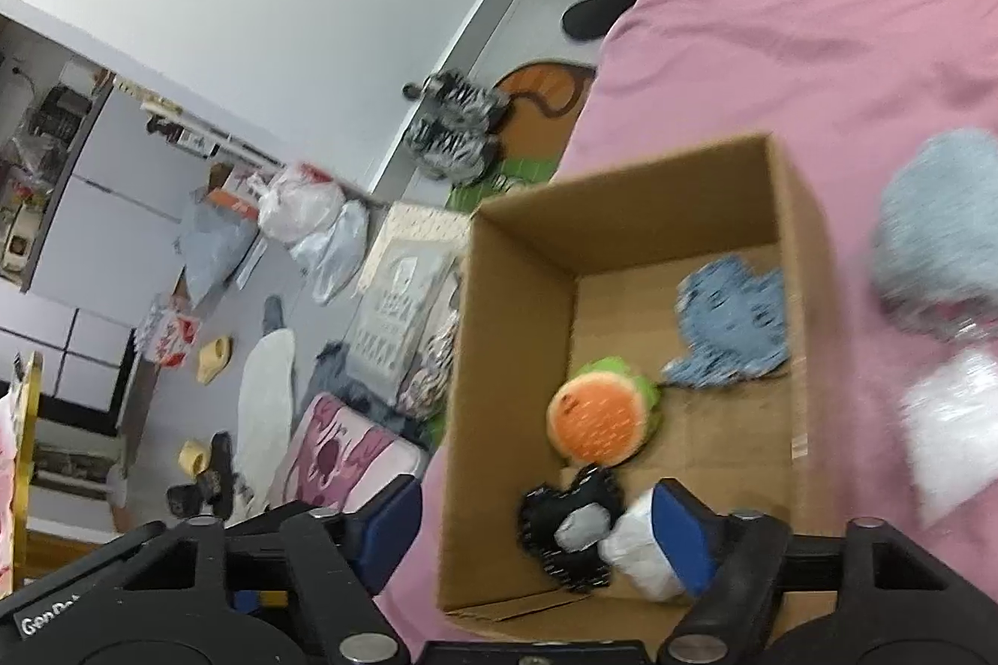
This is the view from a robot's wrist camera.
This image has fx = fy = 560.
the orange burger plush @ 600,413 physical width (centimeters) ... 4.9
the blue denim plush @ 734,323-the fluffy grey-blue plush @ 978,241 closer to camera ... fluffy grey-blue plush
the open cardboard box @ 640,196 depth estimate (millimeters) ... 241
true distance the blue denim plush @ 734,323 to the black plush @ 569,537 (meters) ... 0.127
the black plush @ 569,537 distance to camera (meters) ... 0.260
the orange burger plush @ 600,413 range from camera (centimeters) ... 26.6
